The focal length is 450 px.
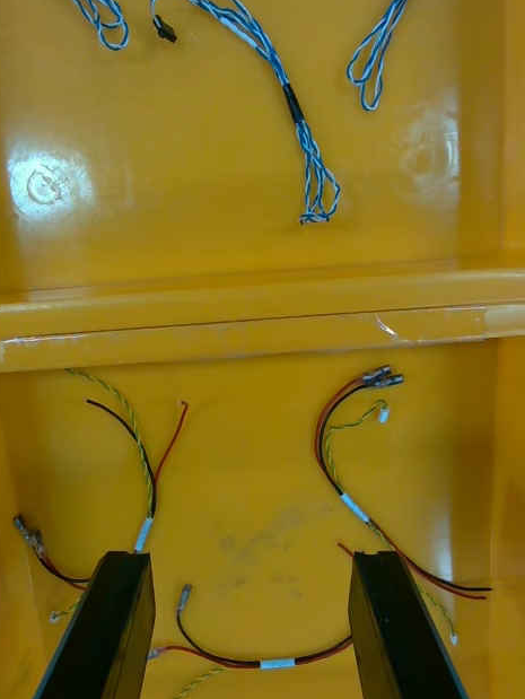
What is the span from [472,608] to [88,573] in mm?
253

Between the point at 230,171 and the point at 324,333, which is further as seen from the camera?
the point at 230,171

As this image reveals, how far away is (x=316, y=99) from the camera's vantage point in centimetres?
23.6

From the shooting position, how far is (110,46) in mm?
230

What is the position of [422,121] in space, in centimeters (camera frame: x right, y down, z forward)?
(8.6, -12.3, 24.0)

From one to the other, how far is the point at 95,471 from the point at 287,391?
129 millimetres

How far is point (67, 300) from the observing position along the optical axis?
193 millimetres

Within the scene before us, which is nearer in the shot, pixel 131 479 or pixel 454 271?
pixel 454 271

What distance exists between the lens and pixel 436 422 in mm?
272

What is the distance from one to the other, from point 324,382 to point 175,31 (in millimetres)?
207

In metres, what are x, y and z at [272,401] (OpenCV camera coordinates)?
(0.006, 0.031, 0.267)

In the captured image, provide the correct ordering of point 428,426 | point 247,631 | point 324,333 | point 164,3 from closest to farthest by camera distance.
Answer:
point 324,333
point 164,3
point 428,426
point 247,631

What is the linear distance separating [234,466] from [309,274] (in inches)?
4.90

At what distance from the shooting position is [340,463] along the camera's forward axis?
275 mm

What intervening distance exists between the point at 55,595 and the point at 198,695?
4.71 inches

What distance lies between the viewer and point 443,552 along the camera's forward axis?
287 mm

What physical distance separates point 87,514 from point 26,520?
4.0cm

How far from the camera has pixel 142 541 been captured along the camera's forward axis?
279 millimetres

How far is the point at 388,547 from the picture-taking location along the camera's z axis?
0.938ft

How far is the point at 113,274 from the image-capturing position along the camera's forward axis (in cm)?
25.2

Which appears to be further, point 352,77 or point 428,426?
point 428,426

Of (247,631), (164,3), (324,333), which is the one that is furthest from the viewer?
(247,631)

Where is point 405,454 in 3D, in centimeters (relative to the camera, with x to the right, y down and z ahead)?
(8.8, 6.5, 27.5)
